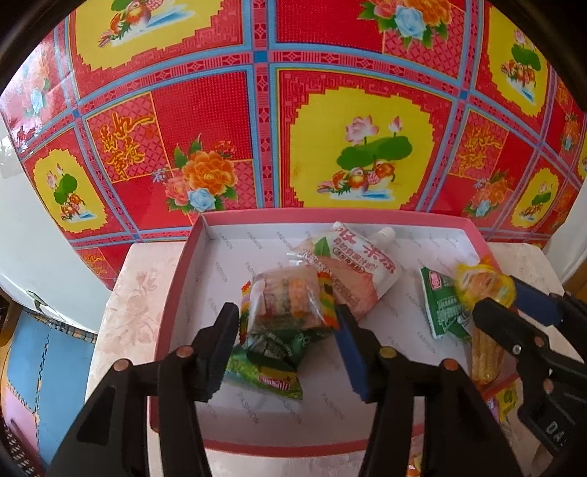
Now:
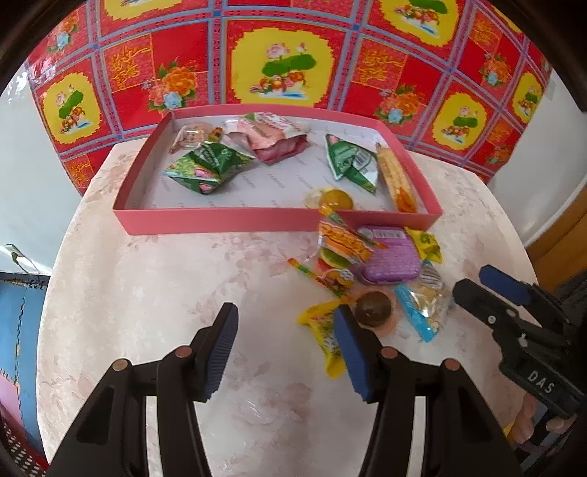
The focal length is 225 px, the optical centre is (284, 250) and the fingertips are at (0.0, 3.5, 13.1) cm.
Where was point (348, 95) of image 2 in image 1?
[441, 191]
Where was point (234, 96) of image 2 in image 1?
[294, 197]
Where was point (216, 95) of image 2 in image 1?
[267, 195]
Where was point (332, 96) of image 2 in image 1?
[423, 194]
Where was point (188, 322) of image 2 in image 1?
out of view
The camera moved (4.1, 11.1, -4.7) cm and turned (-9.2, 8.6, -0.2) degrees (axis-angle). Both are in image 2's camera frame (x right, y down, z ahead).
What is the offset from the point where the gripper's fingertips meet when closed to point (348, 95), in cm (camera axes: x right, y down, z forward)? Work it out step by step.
Same point in image 1: (441, 191)
Lens distortion: too large to triangulate
Estimated depth ≈ 22.3 cm
Right of the camera ≈ 8.0 cm
Down from the camera ≈ -19.2 cm
Offset = (right, down, depth) - fingertips = (8.0, -19.2, 22.3) - (0.0, 3.5, 13.1) = (8.0, -22.7, 9.2) cm
Would closing now pinch that exact spot? no
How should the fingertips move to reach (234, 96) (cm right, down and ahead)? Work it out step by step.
Same point in image 1: (294, 197)
Lens distortion: too large to triangulate
Estimated depth ≈ 21.5 cm
Right of the camera ≈ -5.9 cm
Down from the camera ≈ -18.1 cm
Offset = (right, down, depth) - fingertips = (-5.9, -18.1, 21.5) - (0.0, 3.5, 13.1) = (-5.9, -21.6, 8.4) cm
Would closing now pinch that exact spot? no
